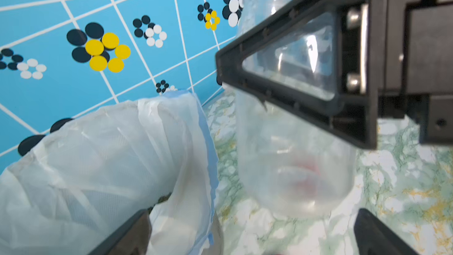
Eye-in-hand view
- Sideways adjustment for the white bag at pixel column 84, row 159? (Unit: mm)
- 245mm left
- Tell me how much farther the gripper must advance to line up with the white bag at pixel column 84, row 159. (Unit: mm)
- 180mm
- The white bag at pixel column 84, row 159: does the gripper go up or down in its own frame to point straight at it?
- down
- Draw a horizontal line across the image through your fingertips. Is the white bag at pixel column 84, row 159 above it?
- yes
